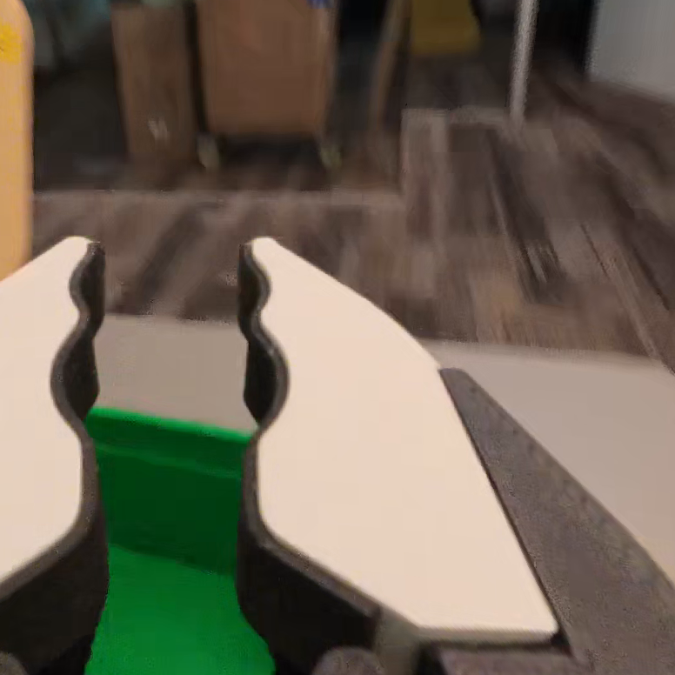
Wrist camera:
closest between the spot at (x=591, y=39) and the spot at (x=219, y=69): spot at (x=219, y=69)
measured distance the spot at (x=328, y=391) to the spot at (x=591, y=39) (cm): 508.1
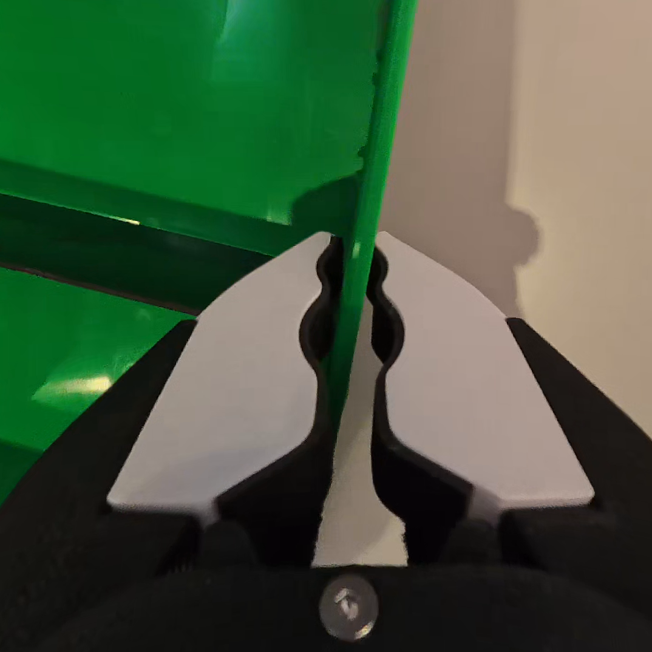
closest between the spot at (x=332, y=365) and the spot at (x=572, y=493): spot at (x=572, y=493)
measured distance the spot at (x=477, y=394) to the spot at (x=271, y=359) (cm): 3.6
